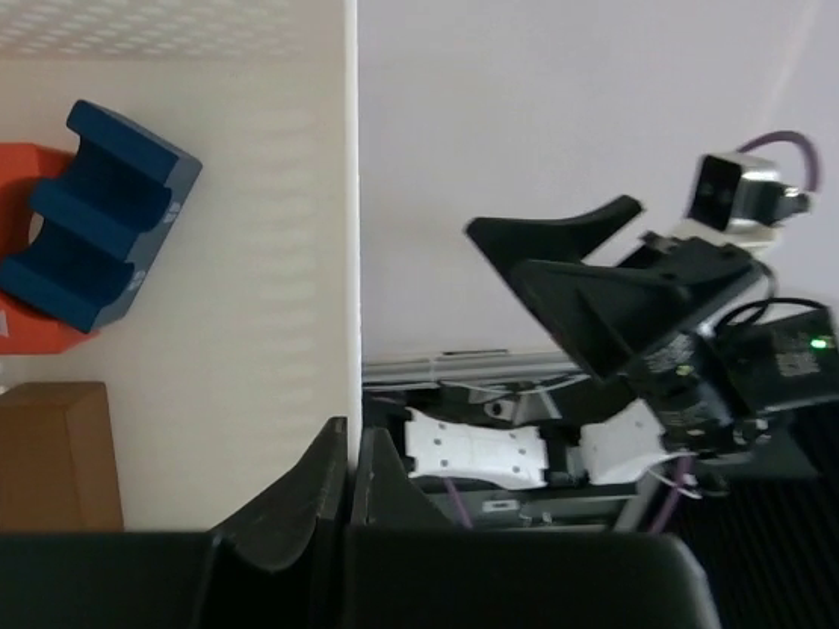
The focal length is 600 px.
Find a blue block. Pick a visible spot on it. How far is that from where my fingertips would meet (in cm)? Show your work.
Where the fingertips would meet: at (356, 434), depth ≈ 14.9 cm
Blue block: at (111, 210), depth ≈ 18.3 cm
Ahead = object depth − fingertip depth = 18.3 − 14.9 = 3.4 cm
Right of the fingertips ≈ -7.7 cm
Down from the fingertips ≈ -6.5 cm
Distance = √(ahead² + right² + down²) = √(3.4² + (-7.7)² + (-6.5)²) = 10.6 cm
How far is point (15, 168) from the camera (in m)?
0.177
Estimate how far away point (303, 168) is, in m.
0.192
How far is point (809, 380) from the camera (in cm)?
35.4
